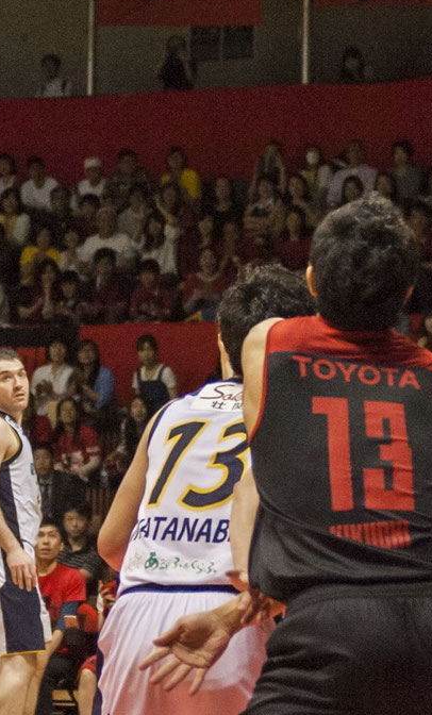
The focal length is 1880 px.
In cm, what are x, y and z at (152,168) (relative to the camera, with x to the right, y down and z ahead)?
(-70, -209, 2098)

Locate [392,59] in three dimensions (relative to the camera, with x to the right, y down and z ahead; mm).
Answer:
(2036, -3448, 21873)

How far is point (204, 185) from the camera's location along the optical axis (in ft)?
66.3

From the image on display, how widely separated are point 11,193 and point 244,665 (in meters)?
16.8

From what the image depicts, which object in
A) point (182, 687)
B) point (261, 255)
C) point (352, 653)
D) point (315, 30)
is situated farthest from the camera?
point (315, 30)

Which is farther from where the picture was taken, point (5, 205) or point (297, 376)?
point (5, 205)

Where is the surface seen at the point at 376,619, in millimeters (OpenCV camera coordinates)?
(314, 514, 3678)

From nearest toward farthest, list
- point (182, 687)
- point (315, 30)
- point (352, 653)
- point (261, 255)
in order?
point (352, 653) → point (182, 687) → point (261, 255) → point (315, 30)

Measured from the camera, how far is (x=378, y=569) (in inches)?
148

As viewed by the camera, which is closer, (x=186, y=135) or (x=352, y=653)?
(x=352, y=653)

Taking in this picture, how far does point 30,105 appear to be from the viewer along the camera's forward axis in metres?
22.0

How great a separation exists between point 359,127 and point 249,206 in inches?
66.6

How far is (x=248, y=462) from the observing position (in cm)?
460

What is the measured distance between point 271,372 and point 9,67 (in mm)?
20820

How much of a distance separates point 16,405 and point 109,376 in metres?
7.86

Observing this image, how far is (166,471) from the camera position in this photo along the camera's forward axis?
4721 millimetres

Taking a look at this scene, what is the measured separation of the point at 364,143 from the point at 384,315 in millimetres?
15852

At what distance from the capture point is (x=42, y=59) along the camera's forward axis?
23739 mm

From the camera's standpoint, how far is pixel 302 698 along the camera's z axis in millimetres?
3654

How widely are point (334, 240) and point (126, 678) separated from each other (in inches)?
47.9

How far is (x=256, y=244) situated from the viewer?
18.5 m

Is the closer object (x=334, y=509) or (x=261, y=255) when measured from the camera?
(x=334, y=509)

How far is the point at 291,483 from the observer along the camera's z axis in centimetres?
386
